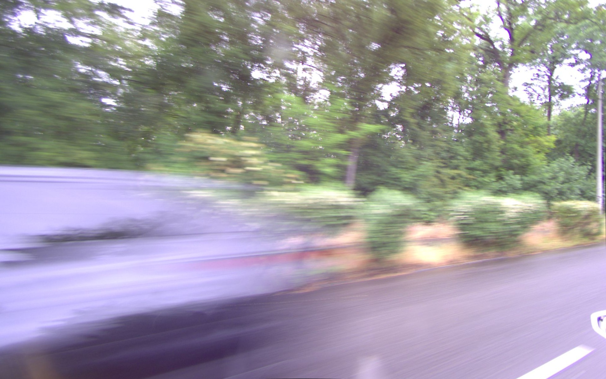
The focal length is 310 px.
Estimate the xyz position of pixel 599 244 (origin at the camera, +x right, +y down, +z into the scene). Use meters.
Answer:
(9.71, 1.67, 10.26)

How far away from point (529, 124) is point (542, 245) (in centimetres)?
1715

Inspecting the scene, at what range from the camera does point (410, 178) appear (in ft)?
48.9

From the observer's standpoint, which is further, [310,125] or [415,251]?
[310,125]

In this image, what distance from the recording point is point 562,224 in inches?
432

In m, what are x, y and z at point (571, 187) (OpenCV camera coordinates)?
(19.43, -0.32, 22.71)

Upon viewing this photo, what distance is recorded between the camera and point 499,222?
26.6ft

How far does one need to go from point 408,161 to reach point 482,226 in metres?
9.68

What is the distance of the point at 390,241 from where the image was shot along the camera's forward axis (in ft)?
20.6

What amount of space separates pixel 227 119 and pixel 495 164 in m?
20.2

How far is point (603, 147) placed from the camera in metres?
28.9

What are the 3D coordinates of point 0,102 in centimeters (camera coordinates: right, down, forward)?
(-1049, -295, 1069)

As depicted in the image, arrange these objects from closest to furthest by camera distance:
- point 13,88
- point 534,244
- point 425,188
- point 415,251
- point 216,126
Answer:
point 415,251
point 534,244
point 13,88
point 216,126
point 425,188

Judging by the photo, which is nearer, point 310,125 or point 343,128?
point 310,125

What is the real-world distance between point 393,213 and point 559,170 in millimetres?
22116

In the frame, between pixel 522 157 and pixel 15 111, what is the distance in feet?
92.3

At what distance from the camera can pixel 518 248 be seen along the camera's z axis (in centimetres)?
889

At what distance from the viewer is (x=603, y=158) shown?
28141mm

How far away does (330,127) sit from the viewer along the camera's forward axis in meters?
12.8

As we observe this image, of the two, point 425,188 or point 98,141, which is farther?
point 425,188

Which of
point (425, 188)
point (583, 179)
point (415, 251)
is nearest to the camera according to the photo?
point (415, 251)

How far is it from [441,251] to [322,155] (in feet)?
23.4

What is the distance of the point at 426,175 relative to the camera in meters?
16.8
